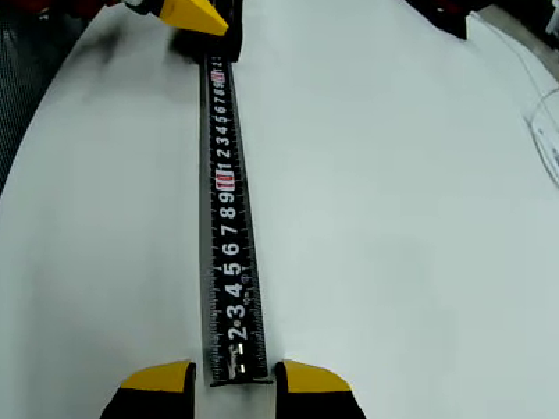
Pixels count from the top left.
Q: Can you tell if the point at (95, 20) is closer to the camera than the point at (355, 323)?
A: Yes
B: No
A: B
Q: depth of the blade at (227, 226)
A: 141 millimeters
B: 85 millimeters
A: A
Q: Are the camera and the point at (241, 318) separated by more than 52 millimeters?
A: Yes
B: No
A: A
Q: Which object lies further away from the lens, the point at (447, 57) or the point at (21, 174)?
A: the point at (447, 57)
B: the point at (21, 174)
A: A
